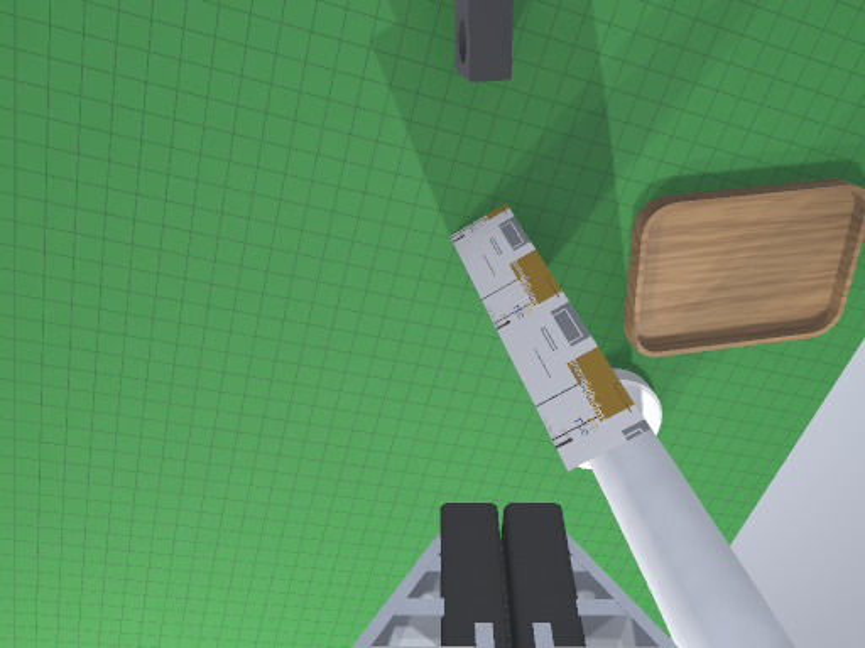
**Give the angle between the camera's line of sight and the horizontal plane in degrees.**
roughly 61°

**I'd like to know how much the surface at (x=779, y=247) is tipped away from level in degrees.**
roughly 0°

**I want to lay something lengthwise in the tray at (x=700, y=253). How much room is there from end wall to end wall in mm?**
roughly 161 mm

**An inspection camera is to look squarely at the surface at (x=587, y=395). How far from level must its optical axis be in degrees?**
roughly 18°

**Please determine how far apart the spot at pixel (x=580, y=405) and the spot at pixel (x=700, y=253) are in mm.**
roughly 210 mm

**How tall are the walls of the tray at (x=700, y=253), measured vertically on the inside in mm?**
roughly 12 mm

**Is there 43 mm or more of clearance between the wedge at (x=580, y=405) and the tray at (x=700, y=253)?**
yes

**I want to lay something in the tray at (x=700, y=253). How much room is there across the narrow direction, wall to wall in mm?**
roughly 115 mm

